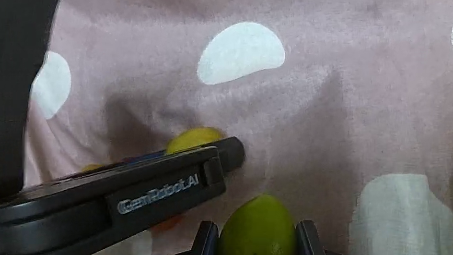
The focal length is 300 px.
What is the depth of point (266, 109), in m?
0.18
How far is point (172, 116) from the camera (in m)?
0.21
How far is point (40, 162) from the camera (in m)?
0.23
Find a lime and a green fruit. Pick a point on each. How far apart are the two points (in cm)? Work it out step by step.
Lime: at (198, 136), depth ≈ 18.0 cm
Green fruit: at (257, 242), depth ≈ 10.4 cm
Gap across the image ≈ 5.6 cm
Depth gap = 18.0 − 10.4 = 7.6 cm
Straight-line distance = √(gap across the image² + depth gap²) = √(5.6² + 7.6²) = 9.4 cm
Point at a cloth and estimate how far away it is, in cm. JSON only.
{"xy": [366, 2], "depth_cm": 19.9}
